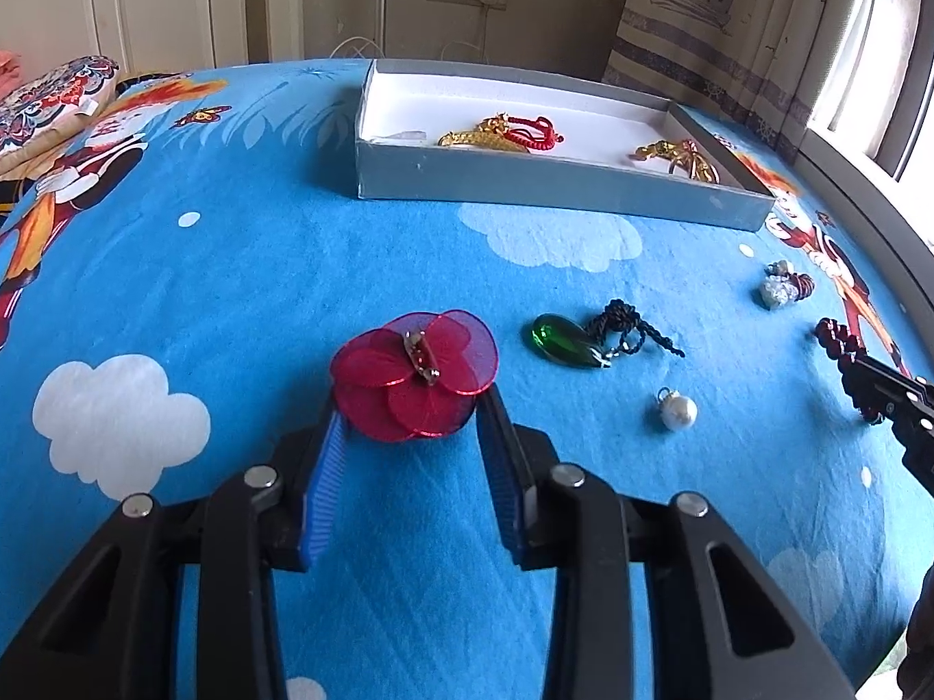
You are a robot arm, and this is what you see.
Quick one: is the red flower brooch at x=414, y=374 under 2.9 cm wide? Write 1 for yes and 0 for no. 0
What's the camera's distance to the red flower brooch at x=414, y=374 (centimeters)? About 10.6 cm.
